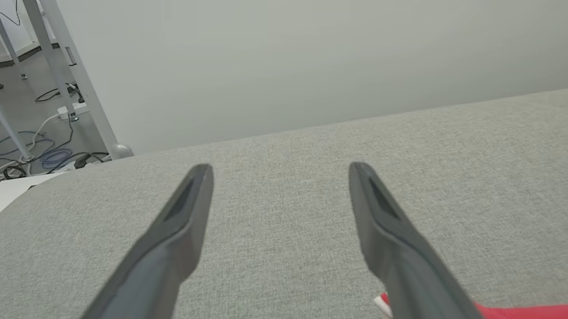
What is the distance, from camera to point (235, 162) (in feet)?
1.272

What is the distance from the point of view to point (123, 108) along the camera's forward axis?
26.41 inches

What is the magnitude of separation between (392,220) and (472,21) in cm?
63.7

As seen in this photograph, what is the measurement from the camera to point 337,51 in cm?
61.3

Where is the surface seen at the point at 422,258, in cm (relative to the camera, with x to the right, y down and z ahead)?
(2.9, 2.1, 7.3)

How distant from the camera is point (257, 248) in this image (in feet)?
0.900

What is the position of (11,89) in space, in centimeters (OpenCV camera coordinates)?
(-167.4, -43.4, 198.3)

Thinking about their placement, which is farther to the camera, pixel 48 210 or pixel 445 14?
pixel 445 14

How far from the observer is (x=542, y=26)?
595 mm

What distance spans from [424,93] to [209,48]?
41.4 centimetres

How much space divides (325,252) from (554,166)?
0.226m

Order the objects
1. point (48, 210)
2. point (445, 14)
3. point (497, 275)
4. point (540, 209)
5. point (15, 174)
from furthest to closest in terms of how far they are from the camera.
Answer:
point (15, 174)
point (445, 14)
point (48, 210)
point (540, 209)
point (497, 275)

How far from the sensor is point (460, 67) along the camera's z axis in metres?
0.637

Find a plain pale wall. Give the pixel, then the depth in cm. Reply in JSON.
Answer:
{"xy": [346, 14], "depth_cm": 57.7}

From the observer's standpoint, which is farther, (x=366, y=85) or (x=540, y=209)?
(x=366, y=85)

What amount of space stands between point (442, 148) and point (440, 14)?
1.111ft

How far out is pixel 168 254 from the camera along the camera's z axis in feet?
0.244

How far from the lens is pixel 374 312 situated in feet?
0.727
